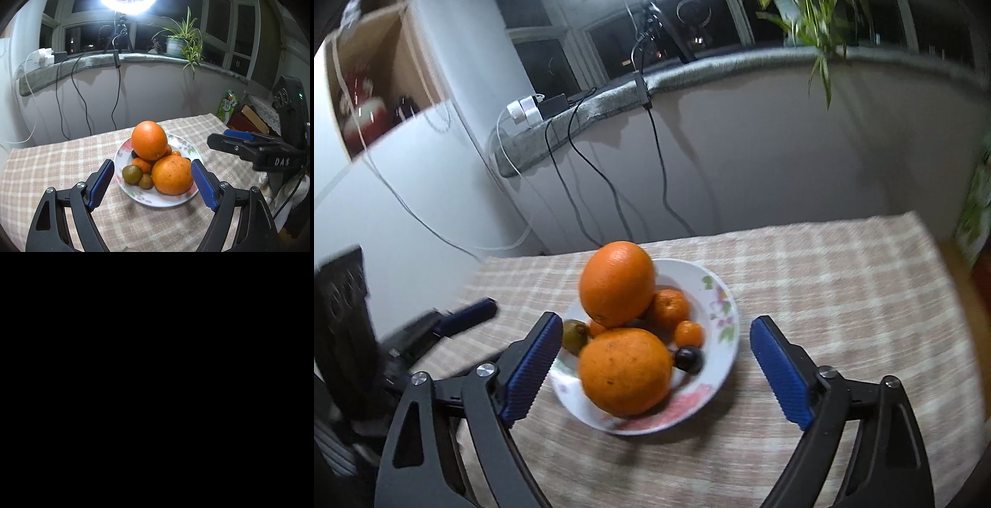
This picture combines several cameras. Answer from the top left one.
**What is the Euclidean distance between the top orange at (x=149, y=140) and the plate at (x=177, y=200)? [cm] Return JSON.**
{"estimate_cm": 11.1}

**What would you say the width of the top orange at (x=149, y=140) is? [cm] Return JSON.**
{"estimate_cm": 6.4}

